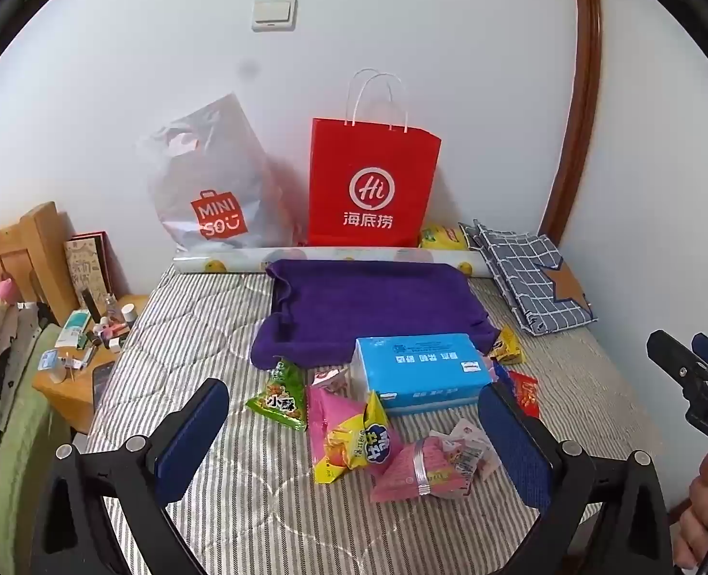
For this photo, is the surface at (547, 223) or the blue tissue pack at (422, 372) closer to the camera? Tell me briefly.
The blue tissue pack at (422, 372), it seems.
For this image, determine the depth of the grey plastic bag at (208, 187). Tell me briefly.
43.4 cm from the camera.
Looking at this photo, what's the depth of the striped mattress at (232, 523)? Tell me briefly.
Approximately 19.5 cm.
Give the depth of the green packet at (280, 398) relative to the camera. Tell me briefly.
The green packet at (280, 398) sits about 29.6 cm away.
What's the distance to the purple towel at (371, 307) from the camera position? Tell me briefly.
Maybe 48.3 cm.
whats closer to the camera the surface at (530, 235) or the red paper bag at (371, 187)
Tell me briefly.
The red paper bag at (371, 187) is the nearer one.
